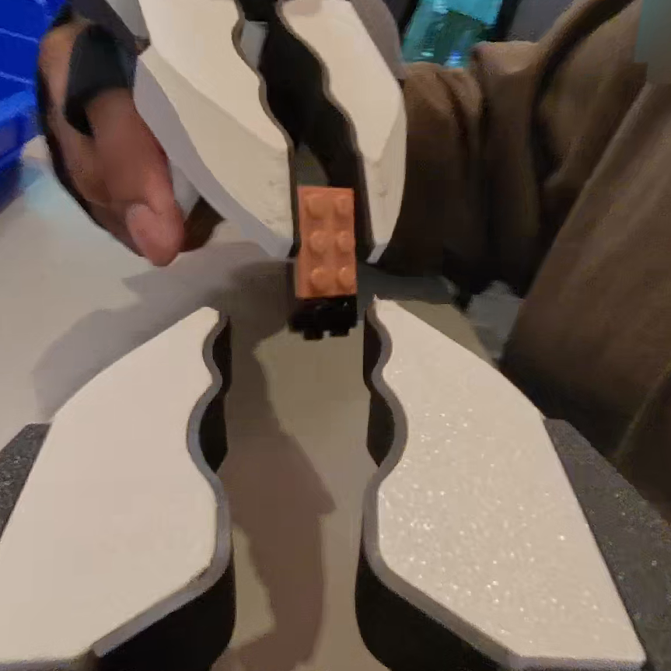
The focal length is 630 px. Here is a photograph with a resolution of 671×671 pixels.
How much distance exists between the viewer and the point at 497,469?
86mm

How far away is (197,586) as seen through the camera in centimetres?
6.8

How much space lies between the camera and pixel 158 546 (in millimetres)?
73

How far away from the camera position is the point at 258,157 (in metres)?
0.135

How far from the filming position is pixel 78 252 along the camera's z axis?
13.86 inches

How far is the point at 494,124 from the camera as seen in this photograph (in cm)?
38.5

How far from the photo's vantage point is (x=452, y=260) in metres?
0.432
